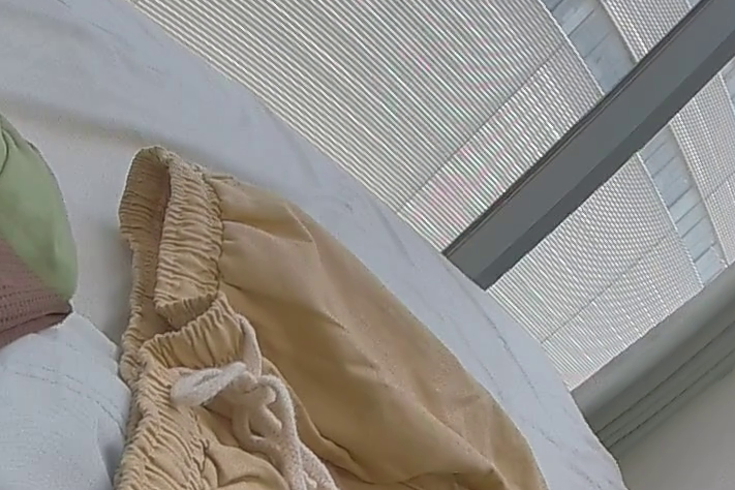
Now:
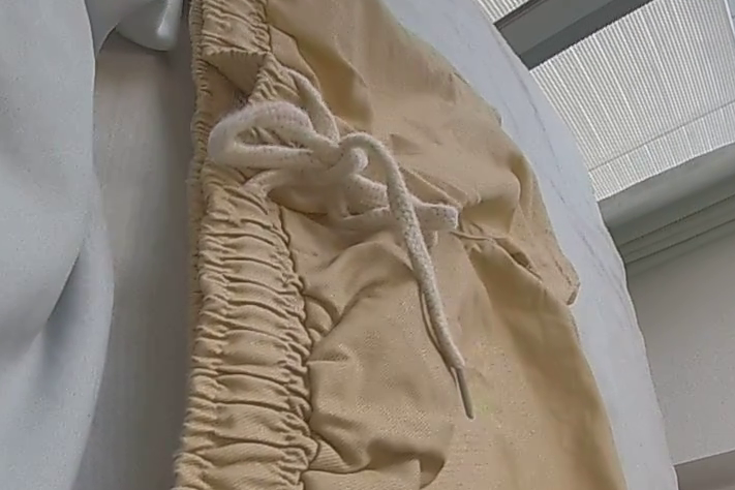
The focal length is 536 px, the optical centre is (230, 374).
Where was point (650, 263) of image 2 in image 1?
[638, 435]
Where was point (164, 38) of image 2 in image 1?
out of view
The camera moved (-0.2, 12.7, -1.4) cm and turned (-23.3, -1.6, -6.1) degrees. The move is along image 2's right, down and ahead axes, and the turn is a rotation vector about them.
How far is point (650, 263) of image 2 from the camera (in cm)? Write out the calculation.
Match in image 1: (638, 435)
Lens distortion: too large to triangulate
Depth by eye ~ 166.6 cm
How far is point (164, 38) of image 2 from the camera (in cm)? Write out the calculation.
Match in image 1: out of view, so can't triangulate
Depth by eye ~ 17.0 cm
